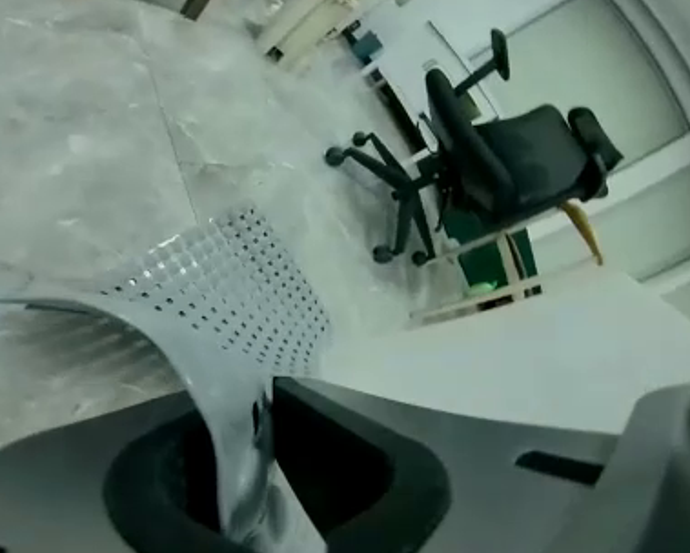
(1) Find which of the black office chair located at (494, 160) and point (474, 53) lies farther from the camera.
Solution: point (474, 53)
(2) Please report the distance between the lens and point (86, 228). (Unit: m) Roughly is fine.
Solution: 0.27 meters
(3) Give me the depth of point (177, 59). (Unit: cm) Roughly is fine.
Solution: 49 centimeters
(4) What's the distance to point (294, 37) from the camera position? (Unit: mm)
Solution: 820 millimeters
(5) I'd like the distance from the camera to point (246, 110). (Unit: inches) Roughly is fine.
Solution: 26 inches
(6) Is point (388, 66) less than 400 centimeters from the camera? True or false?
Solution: true
